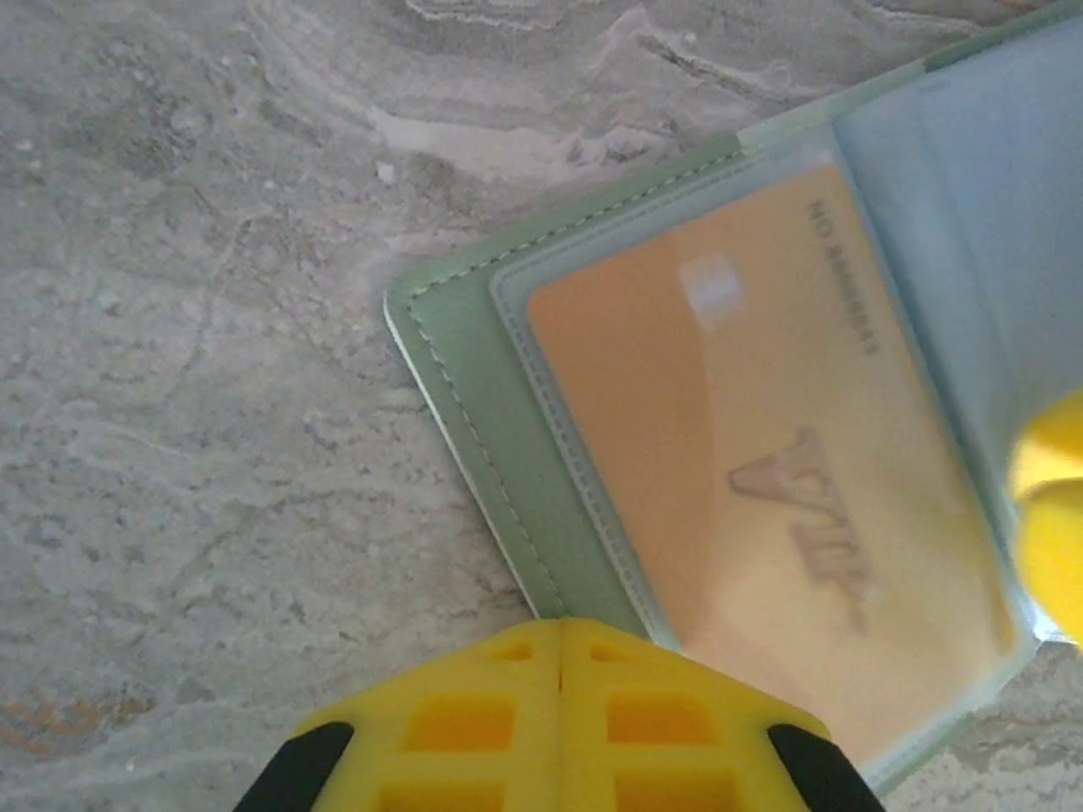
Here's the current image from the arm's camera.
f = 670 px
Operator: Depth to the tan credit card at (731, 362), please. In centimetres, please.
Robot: 9.7
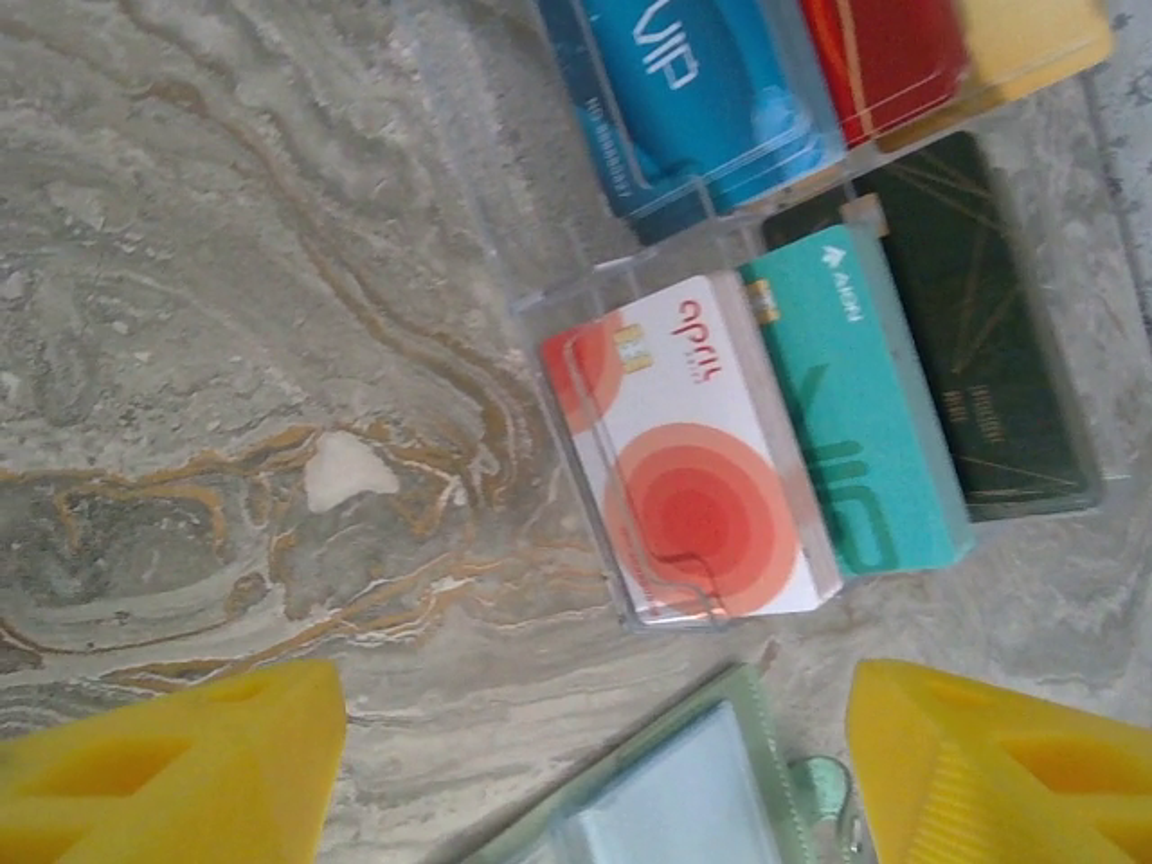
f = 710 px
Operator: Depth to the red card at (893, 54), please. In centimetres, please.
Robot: 15.8
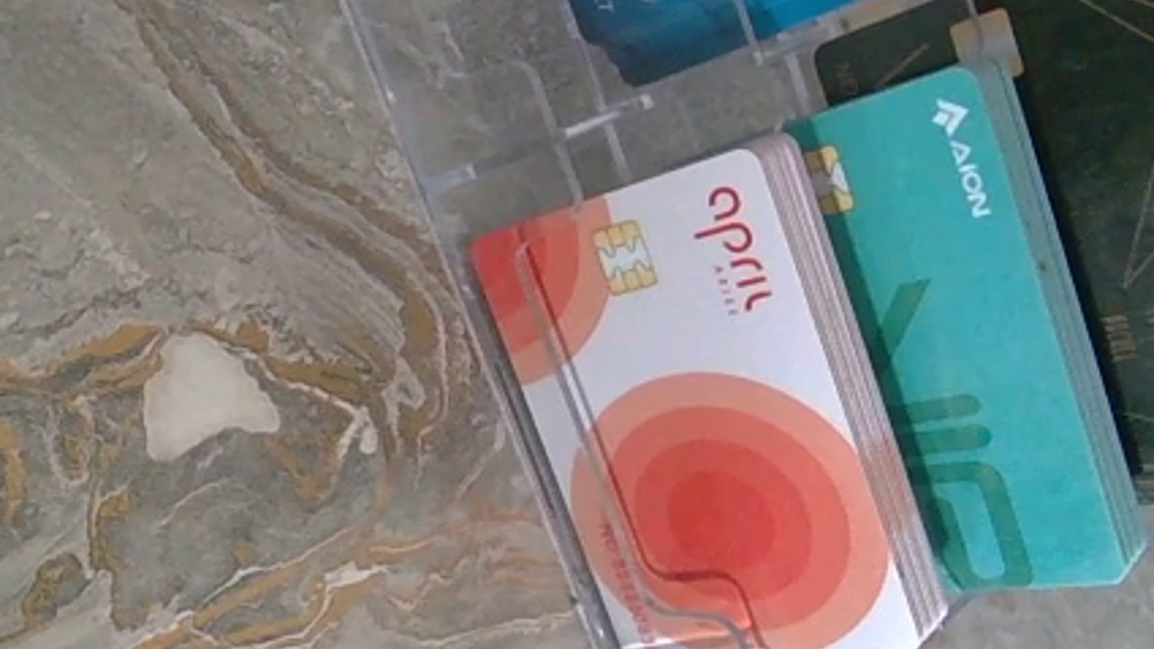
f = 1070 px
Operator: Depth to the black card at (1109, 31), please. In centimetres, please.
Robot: 15.1
